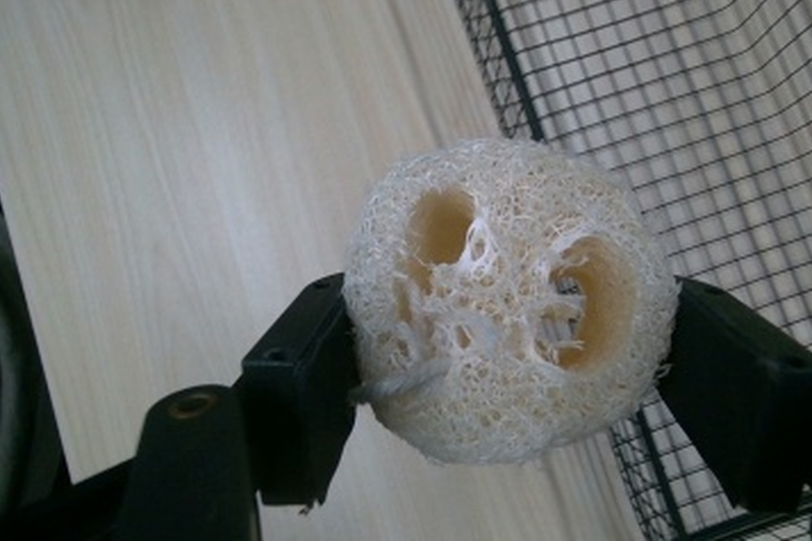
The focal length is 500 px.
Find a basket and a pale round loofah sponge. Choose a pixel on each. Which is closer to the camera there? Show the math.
Basket: at (740, 98), depth ≈ 26.3 cm
Pale round loofah sponge: at (499, 219), depth ≈ 7.5 cm
Compare the depths: 7.5 < 26.3
Closer to the camera: pale round loofah sponge
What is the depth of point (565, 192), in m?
0.076
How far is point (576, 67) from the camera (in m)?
0.266
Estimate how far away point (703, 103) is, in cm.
26.3
